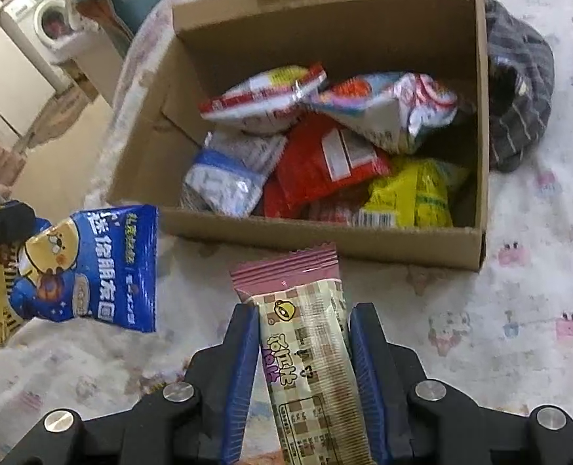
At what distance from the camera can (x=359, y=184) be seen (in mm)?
298

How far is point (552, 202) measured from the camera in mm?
255

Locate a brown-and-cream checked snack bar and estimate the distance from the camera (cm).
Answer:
(313,387), 11.0 cm

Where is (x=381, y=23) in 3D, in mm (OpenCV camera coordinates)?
(74, -166, 284)

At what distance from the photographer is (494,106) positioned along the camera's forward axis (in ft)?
0.947

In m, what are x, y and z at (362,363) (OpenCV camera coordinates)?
(0.018, 0.032, 0.095)

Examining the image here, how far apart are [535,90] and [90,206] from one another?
0.520 m

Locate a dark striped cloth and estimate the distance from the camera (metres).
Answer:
[520, 92], 0.257 metres

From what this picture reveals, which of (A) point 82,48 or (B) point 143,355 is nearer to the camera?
(B) point 143,355

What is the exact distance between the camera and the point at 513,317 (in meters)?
0.223

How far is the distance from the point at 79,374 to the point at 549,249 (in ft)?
1.342

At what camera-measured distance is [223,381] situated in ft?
0.275

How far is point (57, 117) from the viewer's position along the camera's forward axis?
222.7 cm

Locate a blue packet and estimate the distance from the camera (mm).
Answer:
(91,266), 204 mm

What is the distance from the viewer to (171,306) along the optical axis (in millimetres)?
335

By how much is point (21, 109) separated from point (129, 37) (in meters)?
2.270

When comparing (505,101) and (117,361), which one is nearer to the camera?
(505,101)

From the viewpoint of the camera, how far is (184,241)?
0.369 m

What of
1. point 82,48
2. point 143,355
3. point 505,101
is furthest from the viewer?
point 82,48

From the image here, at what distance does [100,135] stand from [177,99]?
163.1cm
